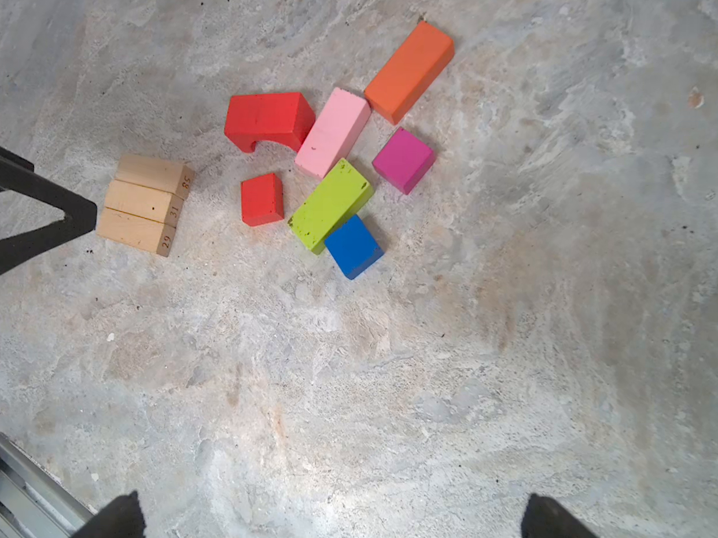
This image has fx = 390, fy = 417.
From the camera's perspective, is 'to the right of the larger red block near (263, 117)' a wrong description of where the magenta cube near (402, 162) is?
No
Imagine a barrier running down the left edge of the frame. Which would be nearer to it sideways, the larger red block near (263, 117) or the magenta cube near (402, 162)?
The larger red block
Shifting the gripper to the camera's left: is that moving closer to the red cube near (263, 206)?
Yes
